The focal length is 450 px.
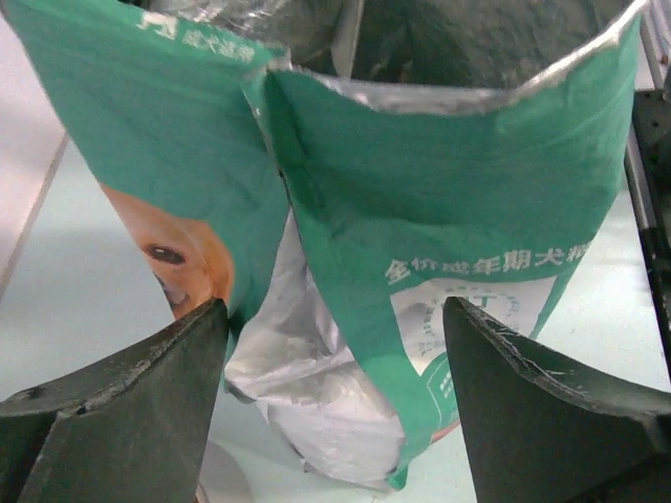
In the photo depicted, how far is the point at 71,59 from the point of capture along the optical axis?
0.350ft

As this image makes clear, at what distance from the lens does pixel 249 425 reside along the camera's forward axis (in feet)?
1.386

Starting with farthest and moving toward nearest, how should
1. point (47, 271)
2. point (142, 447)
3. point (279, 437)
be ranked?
point (47, 271), point (279, 437), point (142, 447)

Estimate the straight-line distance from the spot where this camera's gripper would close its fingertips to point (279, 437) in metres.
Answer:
0.307

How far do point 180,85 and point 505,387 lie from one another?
0.326ft

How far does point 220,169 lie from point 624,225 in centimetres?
44.3

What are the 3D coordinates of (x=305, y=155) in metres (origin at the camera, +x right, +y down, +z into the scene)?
(-0.008, -0.024, 0.115)

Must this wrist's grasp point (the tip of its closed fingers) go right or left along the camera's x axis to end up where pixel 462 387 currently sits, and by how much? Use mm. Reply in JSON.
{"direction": "right", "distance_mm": 36}

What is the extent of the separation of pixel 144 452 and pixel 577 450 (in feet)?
0.246

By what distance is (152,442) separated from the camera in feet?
0.290

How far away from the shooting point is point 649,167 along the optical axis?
1.453ft

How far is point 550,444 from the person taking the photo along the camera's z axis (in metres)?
0.075

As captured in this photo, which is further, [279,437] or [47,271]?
[47,271]

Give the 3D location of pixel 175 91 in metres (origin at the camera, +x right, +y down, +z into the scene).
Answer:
(-0.038, -0.038, 0.107)

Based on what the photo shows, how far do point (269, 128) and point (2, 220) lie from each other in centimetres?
62.8

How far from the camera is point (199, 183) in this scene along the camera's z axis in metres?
0.127

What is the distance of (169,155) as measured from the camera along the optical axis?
12.2 centimetres

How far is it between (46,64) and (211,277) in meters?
0.076

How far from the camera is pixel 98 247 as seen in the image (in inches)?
21.73

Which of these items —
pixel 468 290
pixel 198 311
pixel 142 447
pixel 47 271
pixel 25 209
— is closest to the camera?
pixel 142 447

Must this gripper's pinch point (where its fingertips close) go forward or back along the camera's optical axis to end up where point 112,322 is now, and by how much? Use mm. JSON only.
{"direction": "forward", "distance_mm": 352}

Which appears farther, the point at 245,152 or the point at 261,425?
the point at 261,425

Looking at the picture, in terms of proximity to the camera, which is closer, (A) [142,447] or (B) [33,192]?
(A) [142,447]

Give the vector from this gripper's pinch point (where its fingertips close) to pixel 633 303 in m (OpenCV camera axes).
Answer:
(0.271, 0.029, 0.252)

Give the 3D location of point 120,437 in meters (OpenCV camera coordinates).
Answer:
(-0.036, 0.031, 0.076)

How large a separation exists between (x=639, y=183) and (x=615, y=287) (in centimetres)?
11.5

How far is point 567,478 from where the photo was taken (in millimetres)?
69
